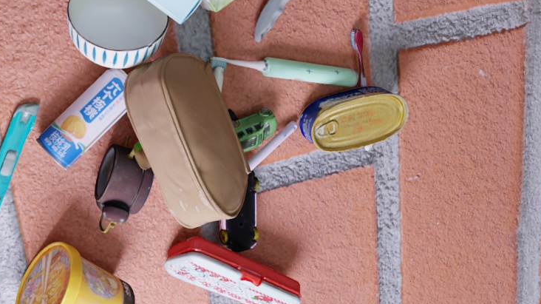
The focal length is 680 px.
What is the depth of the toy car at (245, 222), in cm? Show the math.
Endpoints: (251, 171), (250, 249)
Physical span ~ 10.9 cm
Apparent span = sqrt((251 - 250)**2 + (249 - 171)**2) = 78 px
Depth = focal length * physical span / apparent span = 680 * 10.9 / 78 = 95.0 cm
